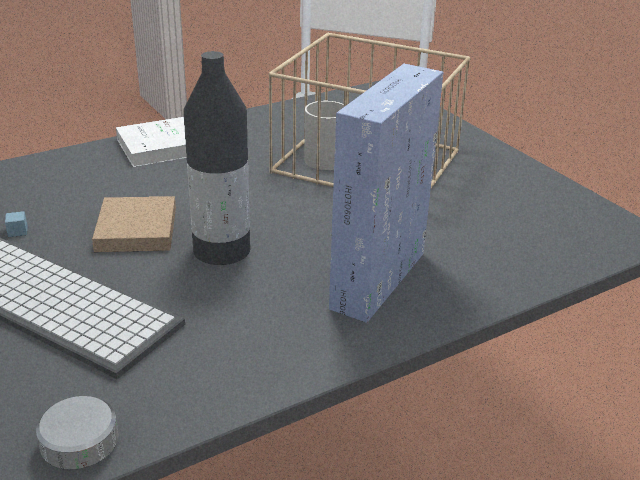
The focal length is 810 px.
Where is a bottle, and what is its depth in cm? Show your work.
Location: (217, 166)
Edges: (213, 51), (219, 264)
Size in pixels = sqrt((219 - 213)^2 + (264 - 51)^2) = 213 px
Physical size: about 31.6 cm
Distance from the camera = focal length * physical size / size in pixels = 810 * 31.6 / 213 = 120.2 cm
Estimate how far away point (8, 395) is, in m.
0.971
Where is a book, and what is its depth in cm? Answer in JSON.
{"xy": [153, 141], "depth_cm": 150.8}
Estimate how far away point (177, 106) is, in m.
3.543
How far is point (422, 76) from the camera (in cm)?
107.9
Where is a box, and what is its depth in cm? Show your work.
Location: (135, 224)
Edges: (96, 224), (173, 223)
Size in pixels = sqrt((173 - 96)^2 + (224 - 223)^2) = 77 px
Physical size: about 11.9 cm
Distance from the camera = focal length * physical size / size in pixels = 810 * 11.9 / 77 = 125.2 cm
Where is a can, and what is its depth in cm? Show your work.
Location: (77, 432)
Edges: (38, 440), (116, 425)
Size in pixels = sqrt((116 - 38)^2 + (440 - 425)^2) = 79 px
Physical size: about 8.1 cm
Distance from the camera = focal length * physical size / size in pixels = 810 * 8.1 / 79 = 83.1 cm
